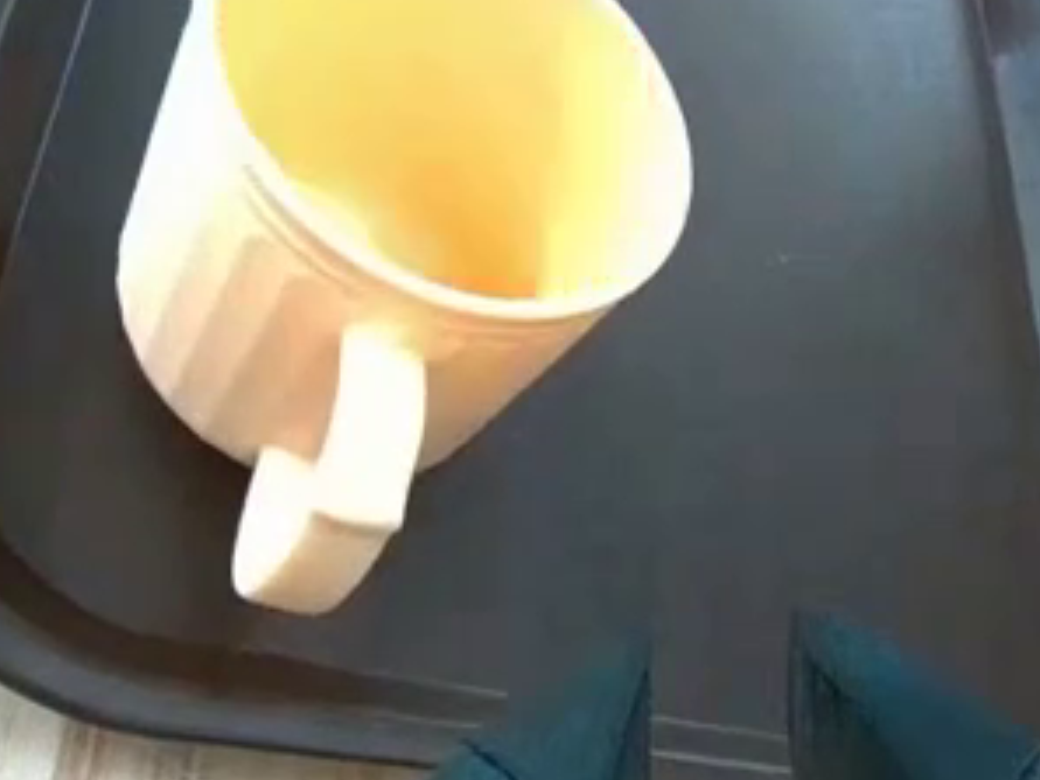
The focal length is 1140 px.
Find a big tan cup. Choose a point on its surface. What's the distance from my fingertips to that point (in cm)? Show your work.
Where the fingertips would meet: pixel (732, 664), depth ≈ 11.0 cm
Big tan cup: pixel (414, 197), depth ≈ 23.1 cm
Forward = object depth - fingertip depth = 23.1 - 11.0 = 12.1 cm
Right of the fingertips ≈ -5.3 cm
Down from the fingertips ≈ -7.4 cm
Total distance = sqrt(forward^2 + right^2 + down^2) = sqrt(12.1^2 + (-5.3)^2 + (-7.4)^2) = 15.1 cm
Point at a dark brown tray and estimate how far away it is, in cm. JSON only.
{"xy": [835, 435], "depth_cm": 33.2}
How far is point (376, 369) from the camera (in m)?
0.163
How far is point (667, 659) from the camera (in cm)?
27.1
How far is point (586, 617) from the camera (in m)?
0.265
